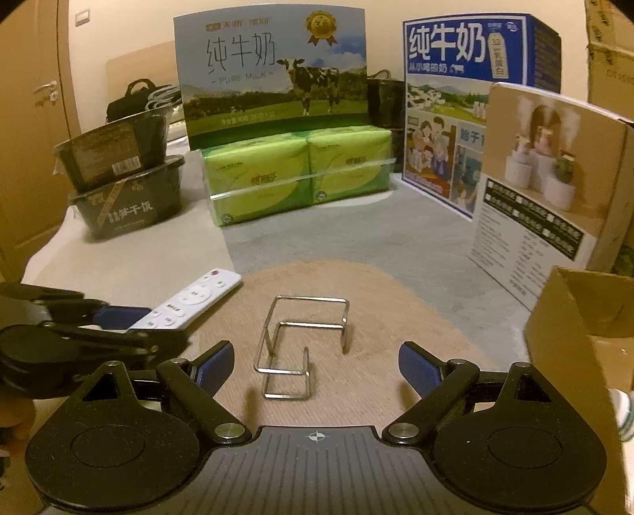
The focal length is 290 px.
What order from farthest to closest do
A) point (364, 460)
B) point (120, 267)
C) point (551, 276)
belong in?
point (120, 267) → point (551, 276) → point (364, 460)

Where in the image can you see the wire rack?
(307, 325)

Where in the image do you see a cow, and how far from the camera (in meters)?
(313,79), 0.352 meters

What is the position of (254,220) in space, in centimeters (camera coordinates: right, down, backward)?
(-7.9, -6.9, -37.3)

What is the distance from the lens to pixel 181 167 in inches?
15.98

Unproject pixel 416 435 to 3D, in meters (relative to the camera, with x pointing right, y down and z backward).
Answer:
(0.022, 0.035, -0.055)

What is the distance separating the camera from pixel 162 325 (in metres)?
0.204

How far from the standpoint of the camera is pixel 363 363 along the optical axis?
0.630 feet

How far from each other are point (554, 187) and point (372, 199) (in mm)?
269

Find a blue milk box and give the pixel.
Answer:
(468, 119)

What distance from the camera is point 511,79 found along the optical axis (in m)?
0.214

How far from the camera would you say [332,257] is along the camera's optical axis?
11.67 inches

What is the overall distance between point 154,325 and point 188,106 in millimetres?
287

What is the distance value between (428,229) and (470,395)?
28.2cm

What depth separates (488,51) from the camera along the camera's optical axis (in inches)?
8.73

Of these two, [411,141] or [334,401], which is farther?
[411,141]

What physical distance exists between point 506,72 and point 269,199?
330mm

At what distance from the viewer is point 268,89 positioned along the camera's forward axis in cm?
34.2

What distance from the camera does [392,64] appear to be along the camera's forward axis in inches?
45.36

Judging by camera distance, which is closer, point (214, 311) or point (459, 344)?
point (459, 344)
